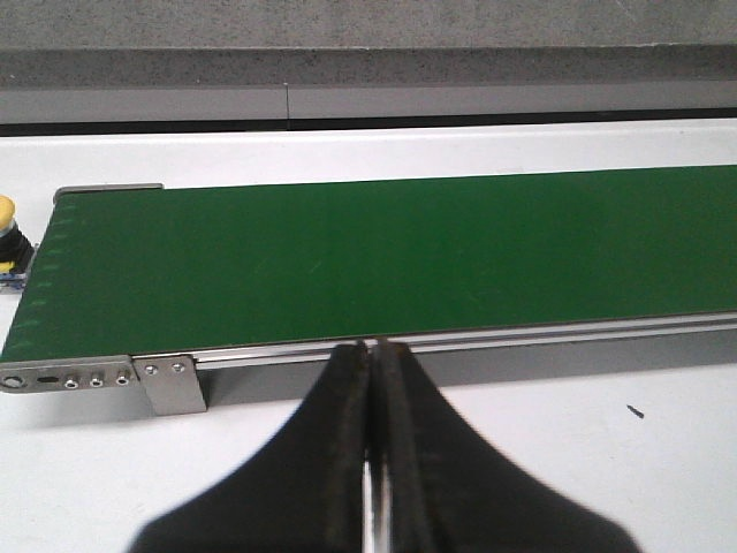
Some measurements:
depth of pixel [559, 307] (centimetres):
37.4
depth of pixel [237, 517] (centimetres):
6.0
depth of pixel [177, 259] (centimetres):
38.8
depth of pixel [517, 425] (centimetres):
39.1
depth of pixel [434, 322] (centimetres):
36.2
